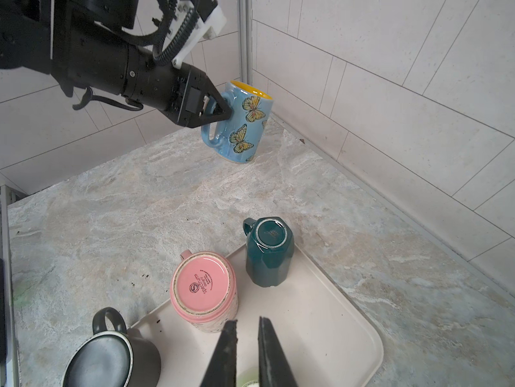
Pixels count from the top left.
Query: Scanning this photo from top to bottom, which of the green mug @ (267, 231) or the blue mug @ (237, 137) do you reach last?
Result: the green mug
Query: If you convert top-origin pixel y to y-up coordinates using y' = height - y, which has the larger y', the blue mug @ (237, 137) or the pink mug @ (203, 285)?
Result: the blue mug
